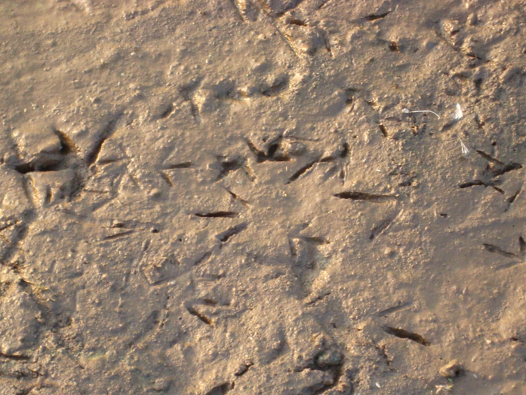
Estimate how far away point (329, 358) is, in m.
2.299
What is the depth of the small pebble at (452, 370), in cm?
226.8
